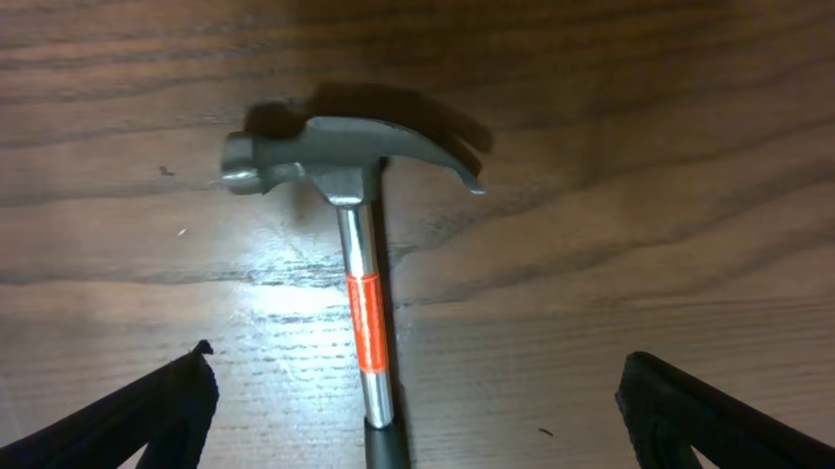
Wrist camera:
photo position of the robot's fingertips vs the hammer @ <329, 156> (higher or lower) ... lower
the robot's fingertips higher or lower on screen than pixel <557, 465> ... higher
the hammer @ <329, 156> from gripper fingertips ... 2 inches
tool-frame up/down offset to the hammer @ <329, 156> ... 2 inches up
